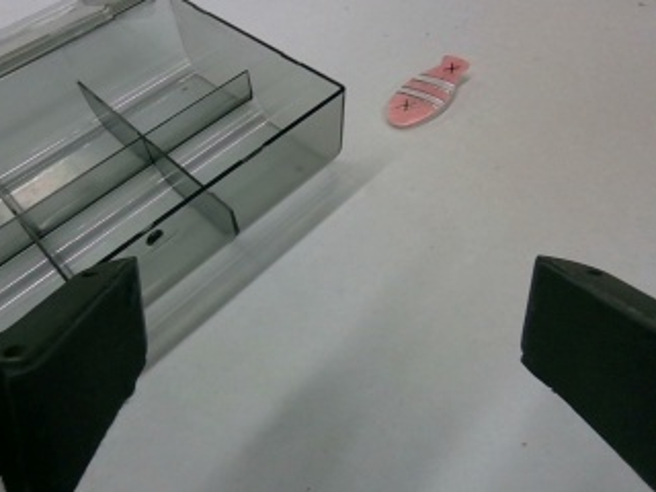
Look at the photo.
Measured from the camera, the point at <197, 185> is 17.8 centimetres away.
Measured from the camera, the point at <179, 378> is 15.2 centimetres away.
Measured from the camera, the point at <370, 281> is 17.4 centimetres away.
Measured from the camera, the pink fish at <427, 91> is 23.6 centimetres away.
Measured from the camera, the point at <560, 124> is 22.2 centimetres away.
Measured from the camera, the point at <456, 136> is 21.9 centimetres away.
